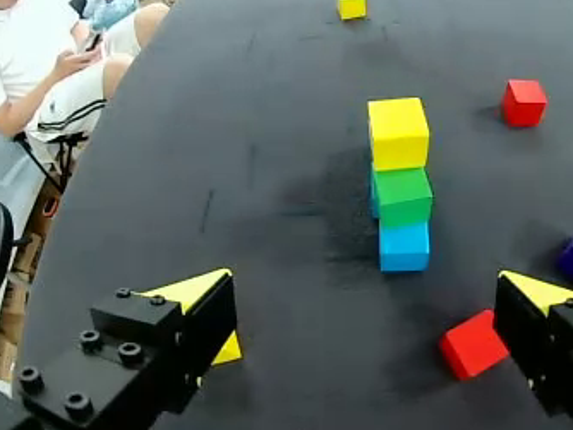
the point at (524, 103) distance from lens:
24.1 cm
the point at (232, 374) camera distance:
22.3 cm
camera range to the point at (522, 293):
8.1 cm
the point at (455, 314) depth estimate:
20.8 cm
